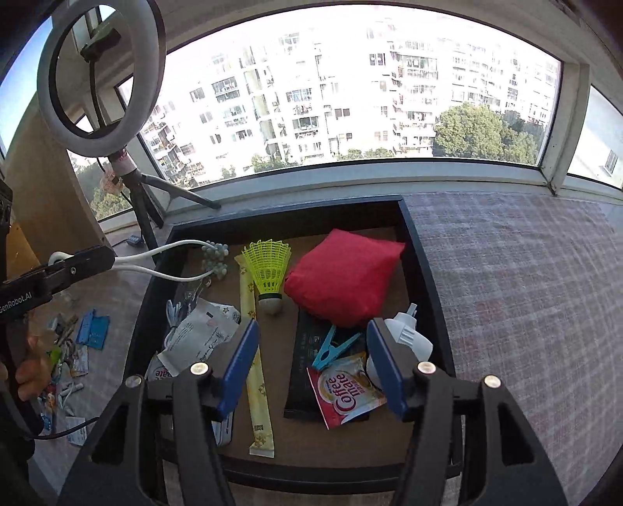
camera-nearest of the red pouch at (345, 280) and the yellow shuttlecock at (269, 273) - the red pouch
the black tray at (413, 234) depth estimate - 253 mm
less depth (the tripod at (136, 188) vs the blue clothes peg at (329, 349)) - the blue clothes peg
depth at point (133, 122) - 177 mm
distance from camera to point (202, 173) - 420 mm
